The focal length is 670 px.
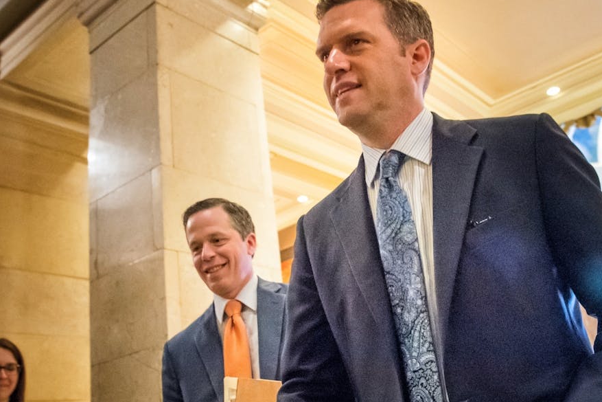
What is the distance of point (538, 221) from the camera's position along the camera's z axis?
110 cm

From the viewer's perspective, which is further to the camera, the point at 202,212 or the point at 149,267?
the point at 149,267

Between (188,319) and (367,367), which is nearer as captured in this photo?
(367,367)

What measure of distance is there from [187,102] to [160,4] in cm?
67

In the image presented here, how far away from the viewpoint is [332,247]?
1.37 meters

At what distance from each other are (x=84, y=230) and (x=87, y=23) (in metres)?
2.10

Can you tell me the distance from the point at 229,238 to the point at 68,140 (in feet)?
13.9

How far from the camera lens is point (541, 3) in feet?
20.8

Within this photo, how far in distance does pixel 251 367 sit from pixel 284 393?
0.88 meters

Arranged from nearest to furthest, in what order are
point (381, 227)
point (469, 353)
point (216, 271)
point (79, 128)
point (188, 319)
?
point (469, 353)
point (381, 227)
point (216, 271)
point (188, 319)
point (79, 128)

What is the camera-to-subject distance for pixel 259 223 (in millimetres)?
4076

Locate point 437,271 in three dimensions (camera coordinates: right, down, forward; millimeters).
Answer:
(229, 119, 1110)

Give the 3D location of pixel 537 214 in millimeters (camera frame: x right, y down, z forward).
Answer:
(398, 22, 1106)

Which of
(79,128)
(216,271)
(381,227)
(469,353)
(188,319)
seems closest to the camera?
(469,353)

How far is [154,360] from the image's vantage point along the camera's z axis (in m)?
3.47

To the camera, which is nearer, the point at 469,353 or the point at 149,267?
the point at 469,353

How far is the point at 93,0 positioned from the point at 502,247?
4.28 metres

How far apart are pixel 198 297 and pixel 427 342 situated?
8.64 ft

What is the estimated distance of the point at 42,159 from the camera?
5973 millimetres

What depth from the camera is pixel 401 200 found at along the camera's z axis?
4.16 ft

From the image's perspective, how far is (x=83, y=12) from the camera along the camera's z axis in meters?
4.82

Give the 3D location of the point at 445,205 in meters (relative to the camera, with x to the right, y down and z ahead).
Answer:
(0.25, 0.01, 1.15)

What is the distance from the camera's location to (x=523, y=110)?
26.1 feet
